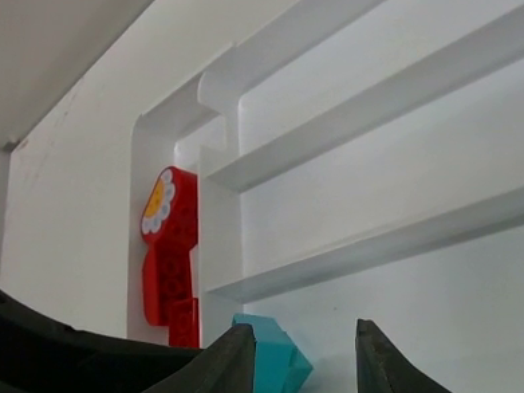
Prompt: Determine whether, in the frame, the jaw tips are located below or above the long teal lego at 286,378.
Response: above

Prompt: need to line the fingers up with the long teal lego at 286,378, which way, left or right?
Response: left

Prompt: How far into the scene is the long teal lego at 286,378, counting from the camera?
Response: about 297 mm

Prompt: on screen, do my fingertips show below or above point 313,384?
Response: above

